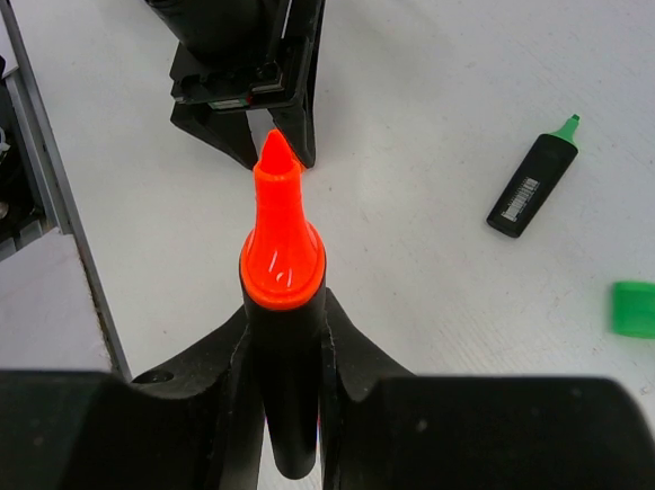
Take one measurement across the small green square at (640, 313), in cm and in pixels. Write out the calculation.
Actual size ≈ 3.3 cm
Endpoints: (640, 282), (640, 337)
Apparent size = 337 - 282 = 55 px
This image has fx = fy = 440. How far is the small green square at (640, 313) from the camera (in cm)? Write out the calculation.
Depth = focal length * actual size / apparent size = 440 * 3.3 / 55 = 26.4 cm
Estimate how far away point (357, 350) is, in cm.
9.2
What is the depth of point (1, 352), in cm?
36.6
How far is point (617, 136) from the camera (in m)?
0.302
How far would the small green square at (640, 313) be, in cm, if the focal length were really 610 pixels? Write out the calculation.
Depth = focal length * actual size / apparent size = 610 * 3.3 / 55 = 36.6 cm
